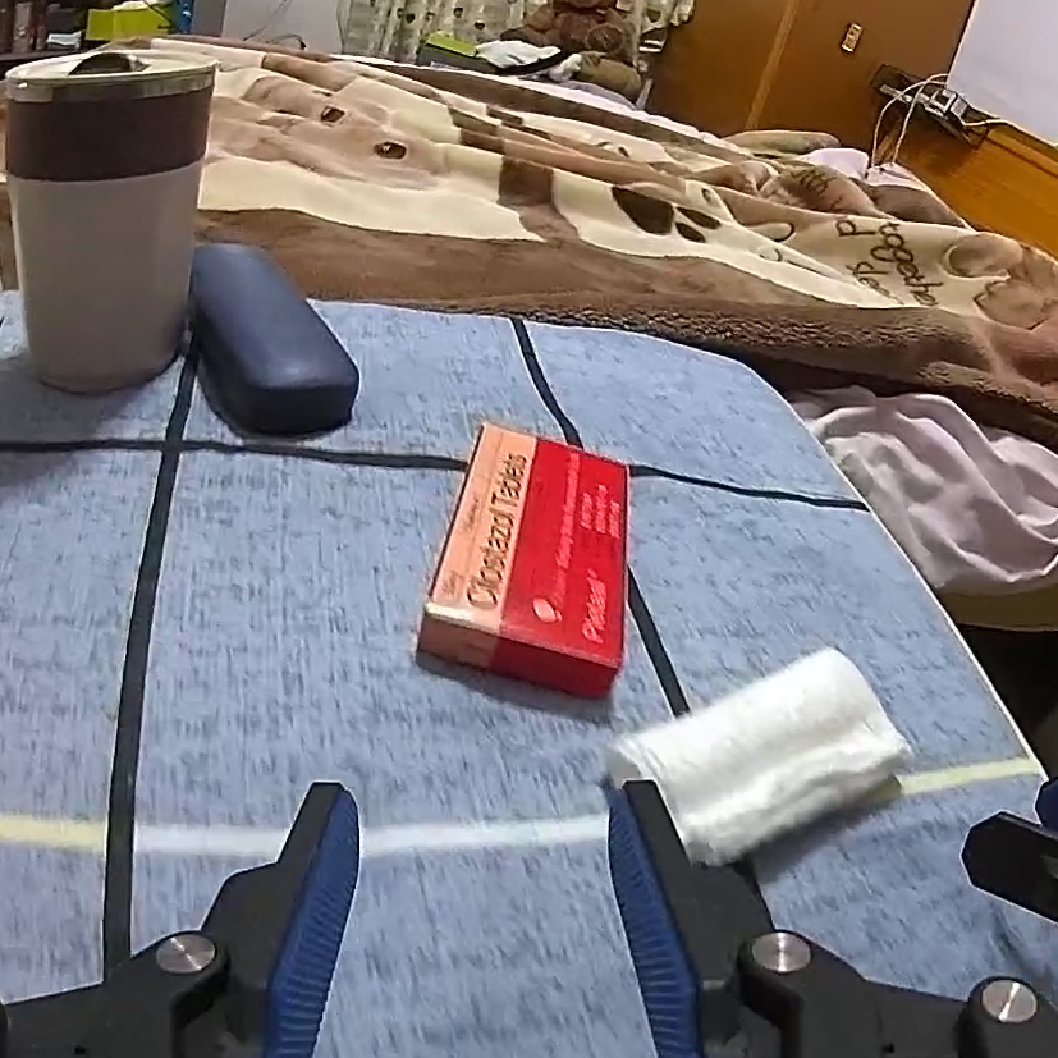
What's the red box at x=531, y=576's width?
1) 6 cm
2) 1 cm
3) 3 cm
1)
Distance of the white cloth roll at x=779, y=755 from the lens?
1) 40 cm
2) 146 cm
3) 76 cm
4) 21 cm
4)
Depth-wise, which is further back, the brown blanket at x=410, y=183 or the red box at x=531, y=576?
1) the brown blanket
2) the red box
1)
